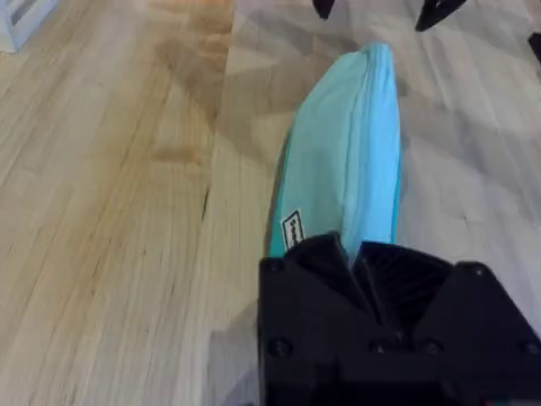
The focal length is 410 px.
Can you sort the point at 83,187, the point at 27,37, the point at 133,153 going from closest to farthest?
the point at 83,187 < the point at 133,153 < the point at 27,37

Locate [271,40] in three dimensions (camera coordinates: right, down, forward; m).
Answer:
(0.000, -0.172, 0.437)

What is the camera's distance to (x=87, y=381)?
216 millimetres

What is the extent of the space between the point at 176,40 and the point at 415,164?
0.258 m

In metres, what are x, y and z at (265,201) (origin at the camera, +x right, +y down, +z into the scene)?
(-0.004, -0.001, 0.311)

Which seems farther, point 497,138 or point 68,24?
point 497,138

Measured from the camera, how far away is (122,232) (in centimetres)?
27.1

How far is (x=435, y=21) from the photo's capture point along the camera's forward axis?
332mm

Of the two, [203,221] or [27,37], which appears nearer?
[203,221]

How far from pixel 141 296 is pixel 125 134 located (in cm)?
13.7

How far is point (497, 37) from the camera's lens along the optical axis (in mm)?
543

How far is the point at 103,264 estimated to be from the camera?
0.256 metres

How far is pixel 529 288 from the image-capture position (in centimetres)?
31.5

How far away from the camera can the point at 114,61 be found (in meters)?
0.369

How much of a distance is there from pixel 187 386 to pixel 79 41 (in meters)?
0.321

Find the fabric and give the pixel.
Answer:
(347, 147)

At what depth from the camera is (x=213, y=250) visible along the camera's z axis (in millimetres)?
278

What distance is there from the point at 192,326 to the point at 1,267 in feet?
0.396
